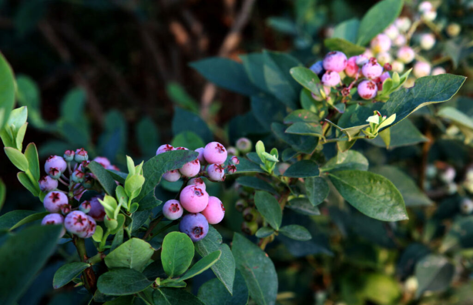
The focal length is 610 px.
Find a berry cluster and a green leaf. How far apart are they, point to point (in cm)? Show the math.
Berry cluster: pixel (197, 189), depth ≈ 26.4 cm
Green leaf: pixel (370, 194), depth ≈ 29.7 cm
Difference in the image plane ≈ 8.3 cm
Depth difference = 29.7 - 26.4 = 3.3 cm
Total distance = sqrt(difference in the image plane^2 + depth difference^2) = sqrt(8.3^2 + 3.3^2) = 8.9 cm
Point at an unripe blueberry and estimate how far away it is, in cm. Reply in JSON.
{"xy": [193, 199], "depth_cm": 26.2}
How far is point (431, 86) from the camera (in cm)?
27.3
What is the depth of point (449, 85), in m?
0.271
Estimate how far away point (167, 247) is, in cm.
25.9
